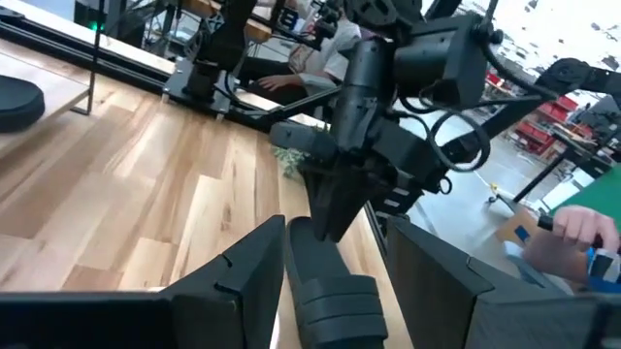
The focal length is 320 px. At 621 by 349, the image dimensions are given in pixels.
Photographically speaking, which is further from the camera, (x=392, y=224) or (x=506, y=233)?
(x=506, y=233)

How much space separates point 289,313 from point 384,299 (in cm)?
16.4

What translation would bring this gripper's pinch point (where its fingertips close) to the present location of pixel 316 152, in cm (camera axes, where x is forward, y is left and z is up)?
(15.8, 0.6, 4.0)

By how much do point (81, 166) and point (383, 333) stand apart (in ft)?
1.41

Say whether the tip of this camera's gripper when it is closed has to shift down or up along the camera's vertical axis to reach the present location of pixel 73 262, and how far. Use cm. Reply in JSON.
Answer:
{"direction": "down", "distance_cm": 6.6}

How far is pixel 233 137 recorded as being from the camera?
630mm

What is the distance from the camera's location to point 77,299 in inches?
1.42

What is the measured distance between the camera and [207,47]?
0.57 meters

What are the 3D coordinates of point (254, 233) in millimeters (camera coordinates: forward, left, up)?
(92, 17, -16)

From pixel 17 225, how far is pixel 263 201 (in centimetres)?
29.7

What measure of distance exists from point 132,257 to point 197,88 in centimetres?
39.8

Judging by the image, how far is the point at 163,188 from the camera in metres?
0.44

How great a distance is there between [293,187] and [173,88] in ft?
1.03

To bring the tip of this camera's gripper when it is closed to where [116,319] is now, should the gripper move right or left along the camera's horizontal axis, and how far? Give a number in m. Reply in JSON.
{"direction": "left", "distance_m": 0.032}

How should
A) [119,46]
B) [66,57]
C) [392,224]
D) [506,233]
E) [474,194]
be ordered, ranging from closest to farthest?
[392,224] < [66,57] < [119,46] < [506,233] < [474,194]

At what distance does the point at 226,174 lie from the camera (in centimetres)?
52.9

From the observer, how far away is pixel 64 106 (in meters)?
0.41

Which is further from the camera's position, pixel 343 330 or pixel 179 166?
pixel 179 166

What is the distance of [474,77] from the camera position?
265 mm

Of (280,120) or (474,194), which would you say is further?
(474,194)

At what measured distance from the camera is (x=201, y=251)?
0.39m

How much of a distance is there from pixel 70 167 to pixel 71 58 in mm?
299

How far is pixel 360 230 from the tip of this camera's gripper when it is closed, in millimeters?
479

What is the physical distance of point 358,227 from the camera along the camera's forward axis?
58.1cm

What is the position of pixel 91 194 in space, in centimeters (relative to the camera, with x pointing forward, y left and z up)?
(38.0, 27.0, -2.1)

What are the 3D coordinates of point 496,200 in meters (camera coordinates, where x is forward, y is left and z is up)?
(3.967, -2.336, -0.293)

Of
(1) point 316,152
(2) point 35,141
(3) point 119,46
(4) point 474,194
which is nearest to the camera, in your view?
(1) point 316,152
